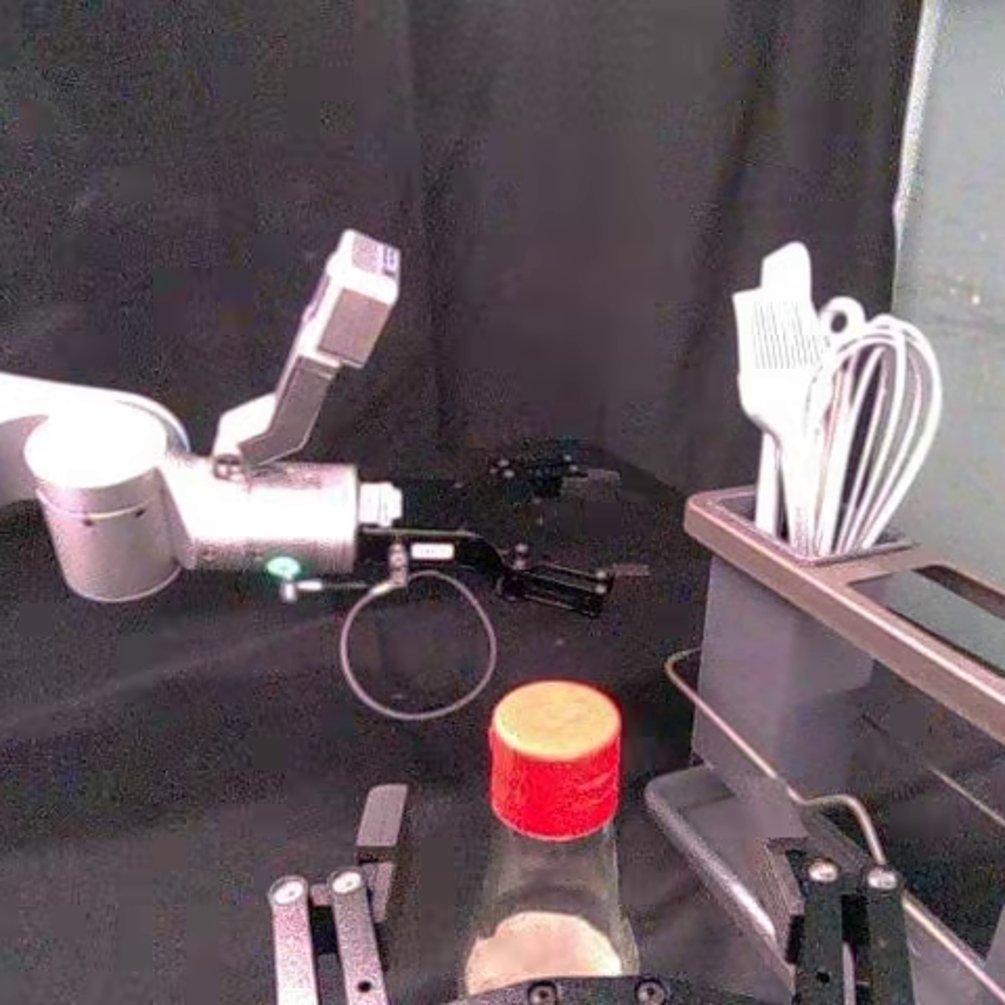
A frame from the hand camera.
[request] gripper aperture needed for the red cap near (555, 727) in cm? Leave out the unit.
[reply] 2.8
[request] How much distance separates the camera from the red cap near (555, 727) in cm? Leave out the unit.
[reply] 18.2
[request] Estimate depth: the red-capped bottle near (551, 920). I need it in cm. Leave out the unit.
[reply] 18.7
